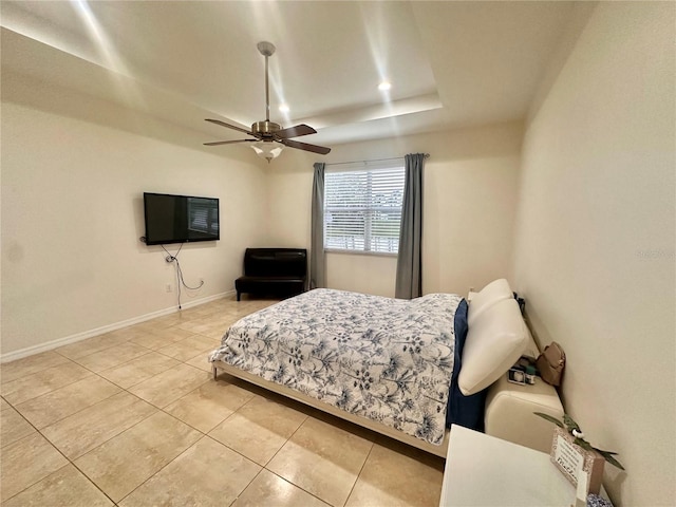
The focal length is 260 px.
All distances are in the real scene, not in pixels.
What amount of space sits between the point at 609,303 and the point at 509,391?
2.08 ft

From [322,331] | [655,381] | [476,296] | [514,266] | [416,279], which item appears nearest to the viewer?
[655,381]

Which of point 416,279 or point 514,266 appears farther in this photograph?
point 416,279

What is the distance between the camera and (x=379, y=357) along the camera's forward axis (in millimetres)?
1676

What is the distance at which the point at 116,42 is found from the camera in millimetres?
2145

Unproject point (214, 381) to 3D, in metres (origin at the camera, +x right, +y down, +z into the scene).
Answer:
(-1.06, 1.11, 2.27)

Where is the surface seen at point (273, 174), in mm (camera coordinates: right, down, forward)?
(-1269, -1537, 5133)

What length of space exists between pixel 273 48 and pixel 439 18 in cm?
128

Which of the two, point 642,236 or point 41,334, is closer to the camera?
point 642,236

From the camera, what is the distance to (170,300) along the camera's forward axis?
3.83 metres

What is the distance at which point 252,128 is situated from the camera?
7.24 ft

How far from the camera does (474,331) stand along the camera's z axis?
168 cm

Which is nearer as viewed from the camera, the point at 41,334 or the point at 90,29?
the point at 90,29

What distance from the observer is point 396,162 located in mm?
3977

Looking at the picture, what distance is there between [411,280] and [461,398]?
8.20 feet

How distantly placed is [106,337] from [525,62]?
4.89m

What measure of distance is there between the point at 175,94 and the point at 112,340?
9.26 ft

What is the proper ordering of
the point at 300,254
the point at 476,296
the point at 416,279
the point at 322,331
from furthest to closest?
the point at 300,254 → the point at 416,279 → the point at 476,296 → the point at 322,331

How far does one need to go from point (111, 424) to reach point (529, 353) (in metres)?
2.83

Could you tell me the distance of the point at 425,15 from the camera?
158 centimetres

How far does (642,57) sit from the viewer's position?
2.86 feet

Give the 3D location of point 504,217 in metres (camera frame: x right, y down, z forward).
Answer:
(2.14, -0.47, 3.39)

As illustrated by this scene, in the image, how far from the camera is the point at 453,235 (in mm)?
3699
